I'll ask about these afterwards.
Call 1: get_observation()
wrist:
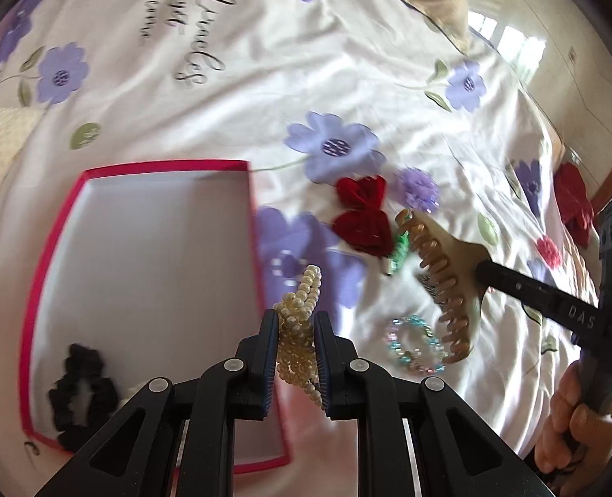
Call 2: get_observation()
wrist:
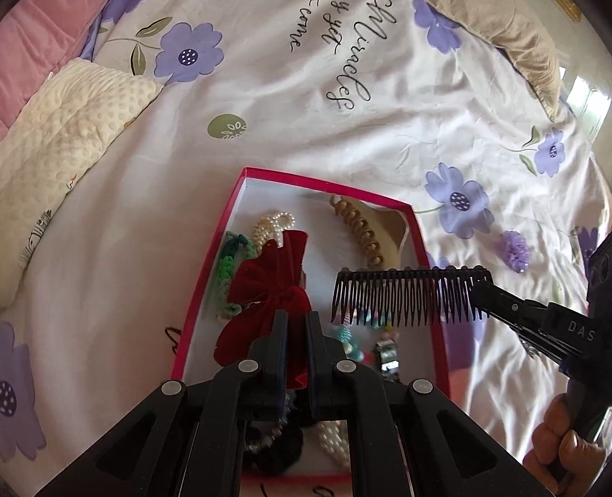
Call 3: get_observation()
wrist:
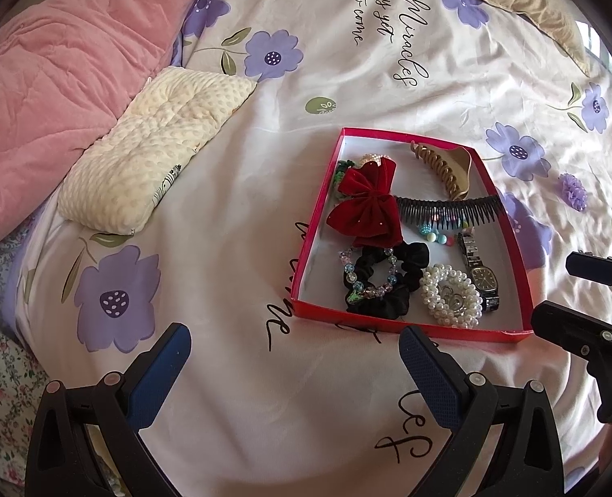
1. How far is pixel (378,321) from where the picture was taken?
0.162 m
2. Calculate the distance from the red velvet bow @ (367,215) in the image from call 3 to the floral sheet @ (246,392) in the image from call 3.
0.179 m
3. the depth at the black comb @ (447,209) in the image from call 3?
0.231 m
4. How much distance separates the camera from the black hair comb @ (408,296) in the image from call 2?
0.171 m
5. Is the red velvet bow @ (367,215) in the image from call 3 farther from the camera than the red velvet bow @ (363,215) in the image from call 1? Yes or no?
no
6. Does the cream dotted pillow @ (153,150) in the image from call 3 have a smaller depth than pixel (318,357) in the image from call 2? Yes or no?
no
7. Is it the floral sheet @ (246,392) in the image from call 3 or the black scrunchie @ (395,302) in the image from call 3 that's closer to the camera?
the floral sheet
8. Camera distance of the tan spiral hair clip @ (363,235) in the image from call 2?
0.252 m
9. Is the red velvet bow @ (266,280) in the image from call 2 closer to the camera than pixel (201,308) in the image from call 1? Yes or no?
yes
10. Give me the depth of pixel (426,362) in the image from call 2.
0.195 m
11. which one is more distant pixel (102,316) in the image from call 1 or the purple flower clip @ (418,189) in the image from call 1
the purple flower clip @ (418,189) in the image from call 1
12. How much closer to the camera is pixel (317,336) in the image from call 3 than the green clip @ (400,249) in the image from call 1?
0.088 m
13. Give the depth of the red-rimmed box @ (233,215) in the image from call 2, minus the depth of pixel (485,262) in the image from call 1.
0.093 m
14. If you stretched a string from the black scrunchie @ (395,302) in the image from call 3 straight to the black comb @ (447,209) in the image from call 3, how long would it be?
0.129 m
